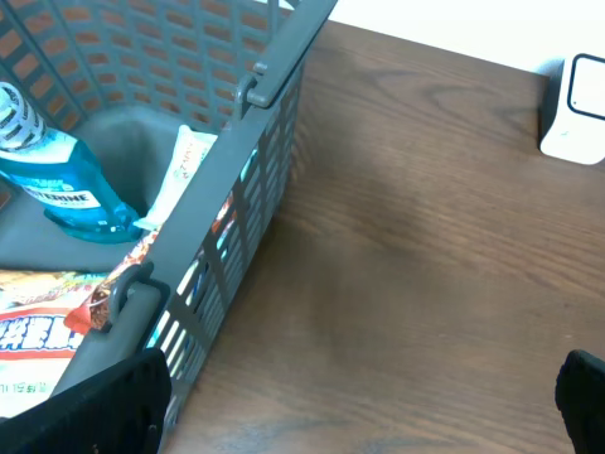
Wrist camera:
If I nudge the teal mouthwash bottle at pixel (48, 163) horizontally to increase its separation from the gripper, does it move right or left? left
Of the right or left border of the picture, which does the teal mouthwash bottle at pixel (48, 163) sit away from? right
If air were blown at the grey basket at pixel (129, 68) from the photo's middle outward, which way would the grey basket at pixel (129, 68) be pushed, right or left? left
